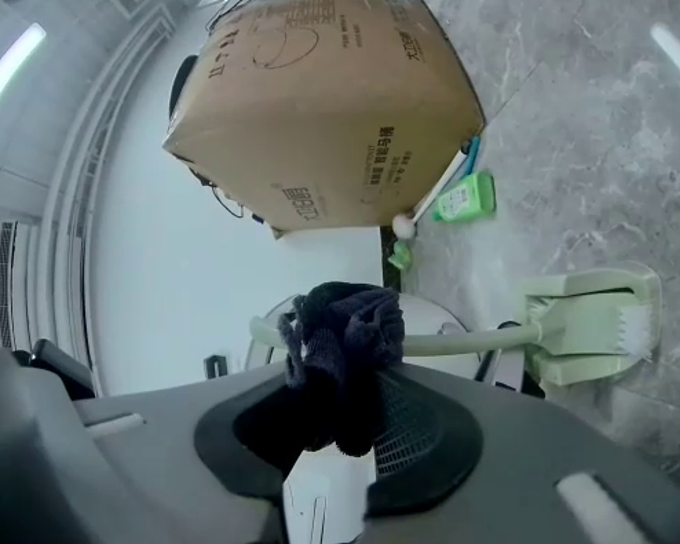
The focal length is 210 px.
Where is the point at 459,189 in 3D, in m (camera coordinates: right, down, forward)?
(0.242, -0.164, 0.367)

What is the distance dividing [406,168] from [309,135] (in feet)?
0.859

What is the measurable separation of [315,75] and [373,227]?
862mm

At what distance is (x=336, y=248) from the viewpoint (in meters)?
1.115

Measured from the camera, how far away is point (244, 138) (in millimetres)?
338

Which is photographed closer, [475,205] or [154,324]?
[475,205]

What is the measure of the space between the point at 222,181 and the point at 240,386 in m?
0.580

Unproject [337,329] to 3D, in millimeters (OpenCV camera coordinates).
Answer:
(-1, 28, 99)

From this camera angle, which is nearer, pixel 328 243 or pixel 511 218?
pixel 511 218

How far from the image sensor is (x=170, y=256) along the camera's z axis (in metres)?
1.159

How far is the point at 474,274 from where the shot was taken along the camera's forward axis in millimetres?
416

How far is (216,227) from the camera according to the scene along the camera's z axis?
114.7 centimetres

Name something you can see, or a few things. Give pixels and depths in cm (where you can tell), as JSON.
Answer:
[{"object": "toilet brush", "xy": [479, 339]}, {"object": "bunched dark blue cloth", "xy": [343, 336], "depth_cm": 9.8}]

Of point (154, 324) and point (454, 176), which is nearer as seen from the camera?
point (454, 176)

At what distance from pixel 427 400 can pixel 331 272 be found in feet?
3.458

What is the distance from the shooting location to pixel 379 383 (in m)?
0.088

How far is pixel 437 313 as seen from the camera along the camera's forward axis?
1.795ft

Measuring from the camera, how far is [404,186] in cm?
57.6
